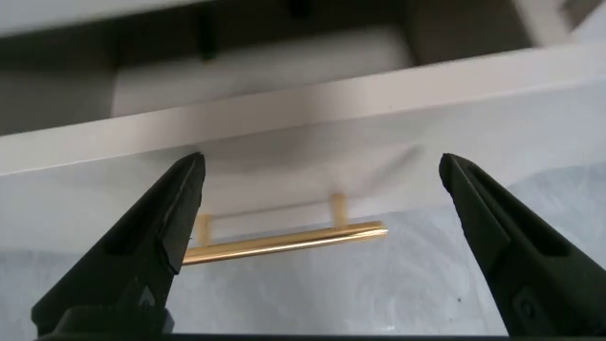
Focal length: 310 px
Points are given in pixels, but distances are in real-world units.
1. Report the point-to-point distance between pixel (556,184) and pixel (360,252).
44.0 cm
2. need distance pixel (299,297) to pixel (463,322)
32.1 cm
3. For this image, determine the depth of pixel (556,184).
66.2 cm
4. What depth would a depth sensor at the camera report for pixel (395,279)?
63.3 cm
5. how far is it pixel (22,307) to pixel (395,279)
83.8 cm
